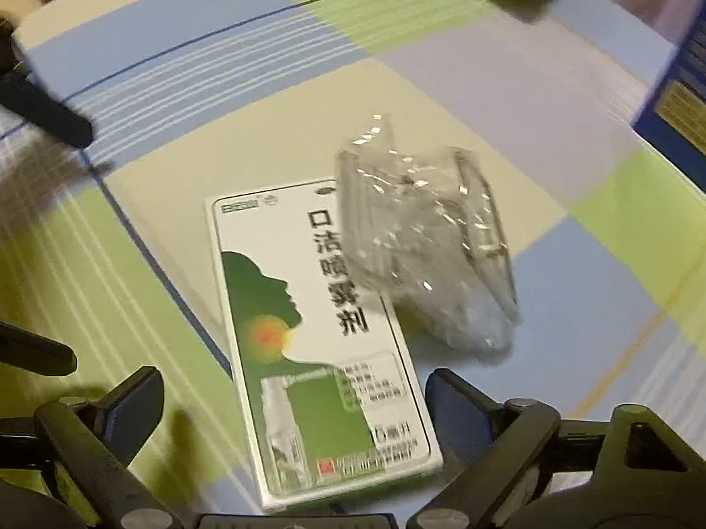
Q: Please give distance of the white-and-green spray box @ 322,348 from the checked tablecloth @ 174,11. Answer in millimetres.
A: 262 millimetres.
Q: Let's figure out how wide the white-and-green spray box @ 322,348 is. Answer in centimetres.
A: 5.3 centimetres.
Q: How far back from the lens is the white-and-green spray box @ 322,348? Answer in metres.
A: 0.153 metres.
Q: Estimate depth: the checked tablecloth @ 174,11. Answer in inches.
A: 12.1 inches.
